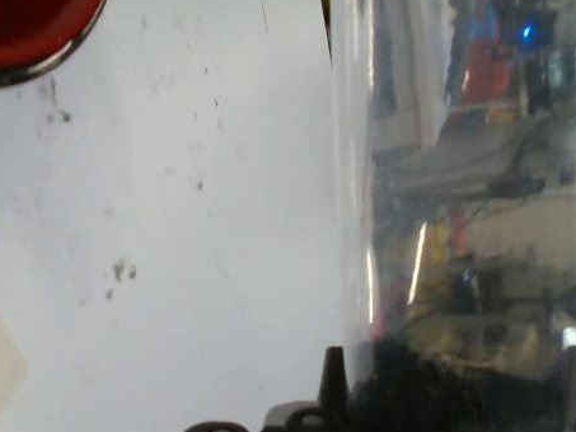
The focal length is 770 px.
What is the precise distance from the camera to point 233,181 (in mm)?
436

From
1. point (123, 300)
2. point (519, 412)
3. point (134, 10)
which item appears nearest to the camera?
point (519, 412)

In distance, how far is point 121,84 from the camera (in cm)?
32.7

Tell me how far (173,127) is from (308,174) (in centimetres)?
22.8

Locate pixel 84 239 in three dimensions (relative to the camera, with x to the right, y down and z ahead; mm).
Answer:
(-75, 9, 287)

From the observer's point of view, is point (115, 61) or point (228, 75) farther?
point (228, 75)

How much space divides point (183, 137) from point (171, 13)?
6.0cm

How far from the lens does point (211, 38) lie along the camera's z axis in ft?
1.41

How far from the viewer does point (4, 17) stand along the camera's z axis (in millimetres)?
177

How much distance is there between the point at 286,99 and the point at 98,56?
252mm

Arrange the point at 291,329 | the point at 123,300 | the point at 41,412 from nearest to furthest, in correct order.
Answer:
the point at 41,412 → the point at 123,300 → the point at 291,329

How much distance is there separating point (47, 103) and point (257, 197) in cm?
20.9

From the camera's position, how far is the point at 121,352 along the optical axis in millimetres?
303

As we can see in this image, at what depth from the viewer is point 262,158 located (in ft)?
1.60

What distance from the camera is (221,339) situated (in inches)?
15.65

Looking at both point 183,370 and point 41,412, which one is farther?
point 183,370

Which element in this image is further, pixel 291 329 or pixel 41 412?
pixel 291 329

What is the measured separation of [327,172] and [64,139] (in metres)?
0.38

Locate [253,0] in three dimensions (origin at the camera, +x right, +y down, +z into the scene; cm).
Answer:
(-2.2, -13.8, 50.4)

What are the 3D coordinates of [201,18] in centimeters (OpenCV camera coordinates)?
(-4.6, -10.5, 41.8)

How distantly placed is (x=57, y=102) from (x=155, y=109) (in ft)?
0.25

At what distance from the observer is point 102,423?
0.28 meters

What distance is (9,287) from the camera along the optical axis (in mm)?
244
